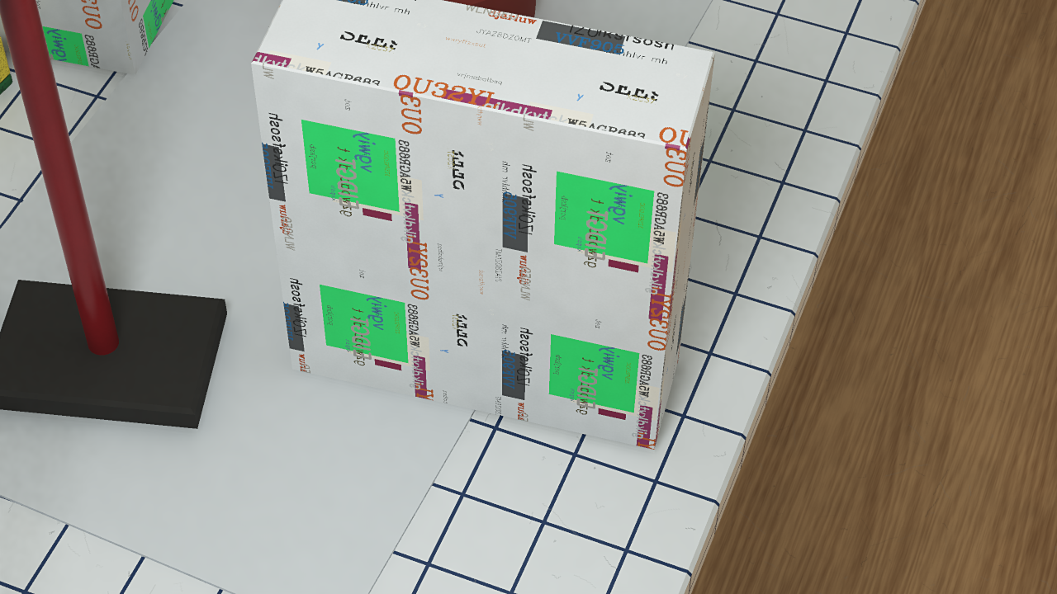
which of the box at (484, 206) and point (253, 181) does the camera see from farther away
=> point (253, 181)
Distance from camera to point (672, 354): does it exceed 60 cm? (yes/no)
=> Yes.
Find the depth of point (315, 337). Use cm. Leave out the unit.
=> 90.3
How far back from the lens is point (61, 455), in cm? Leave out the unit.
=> 89.7
